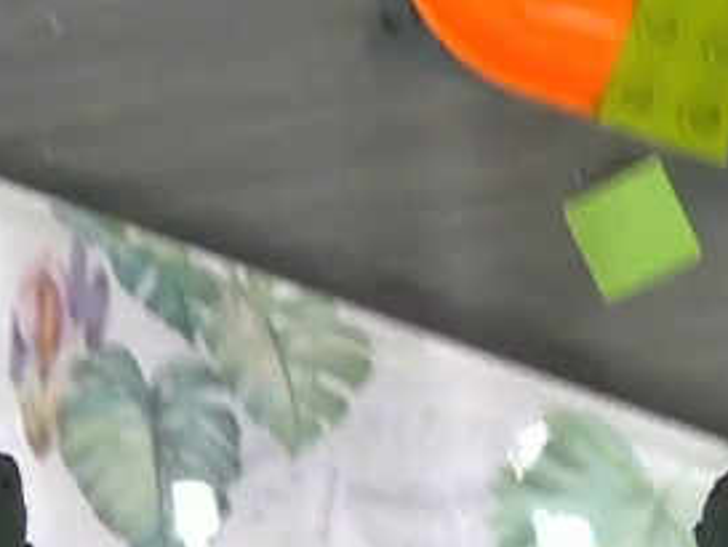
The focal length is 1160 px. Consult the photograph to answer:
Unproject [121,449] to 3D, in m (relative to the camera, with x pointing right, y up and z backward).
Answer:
(-0.068, -0.050, -0.325)

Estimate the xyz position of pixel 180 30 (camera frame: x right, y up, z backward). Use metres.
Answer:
(-0.051, 0.066, -0.324)

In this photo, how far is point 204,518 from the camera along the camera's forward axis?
1.043ft

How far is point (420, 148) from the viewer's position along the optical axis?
30.7cm

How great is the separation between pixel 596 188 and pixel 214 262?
10.0cm

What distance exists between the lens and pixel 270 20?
1.040 ft

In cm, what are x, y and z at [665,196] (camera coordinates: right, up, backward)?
(7.0, 1.7, -26.6)

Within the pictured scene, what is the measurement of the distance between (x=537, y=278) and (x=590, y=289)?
0.046ft

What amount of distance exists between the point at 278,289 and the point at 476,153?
62 millimetres

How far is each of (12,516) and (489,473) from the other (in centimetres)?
17.3

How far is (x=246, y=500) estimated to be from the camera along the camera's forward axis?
0.314 meters

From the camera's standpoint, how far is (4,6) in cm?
33.9

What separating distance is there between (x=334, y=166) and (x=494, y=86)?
1.87 inches

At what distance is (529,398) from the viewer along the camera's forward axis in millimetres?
293

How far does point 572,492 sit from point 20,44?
0.656ft

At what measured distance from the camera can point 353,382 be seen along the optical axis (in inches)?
12.07

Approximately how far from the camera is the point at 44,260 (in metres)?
0.332

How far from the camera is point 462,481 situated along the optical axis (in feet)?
0.980
